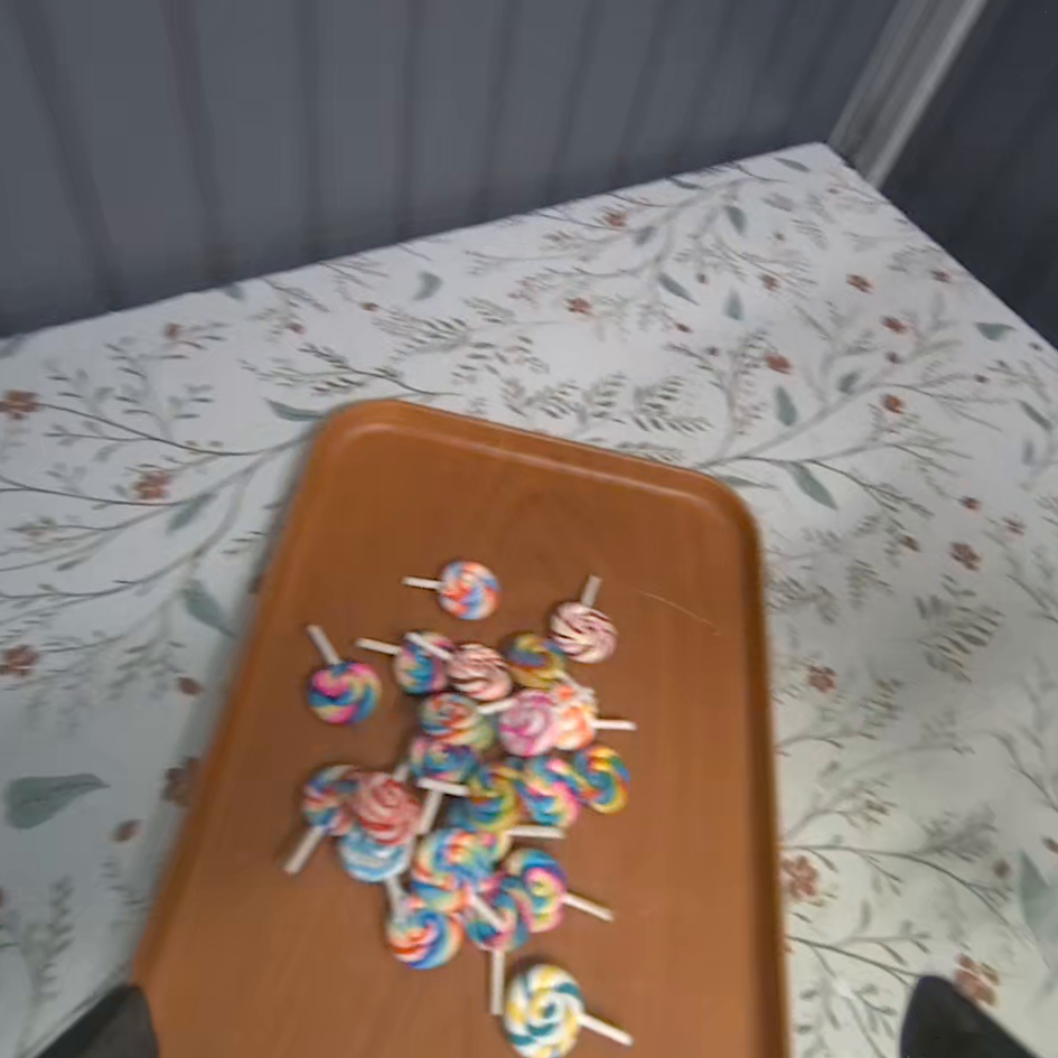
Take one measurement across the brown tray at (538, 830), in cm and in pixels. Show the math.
Real size ≈ 22.5 cm
Edges: (183, 829), (774, 832)
Apparent size = sqrt((774 - 183)^2 + (832 - 829)^2) = 591 px
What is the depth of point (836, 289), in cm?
51.2
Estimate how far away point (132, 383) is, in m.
0.364
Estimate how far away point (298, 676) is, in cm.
30.3
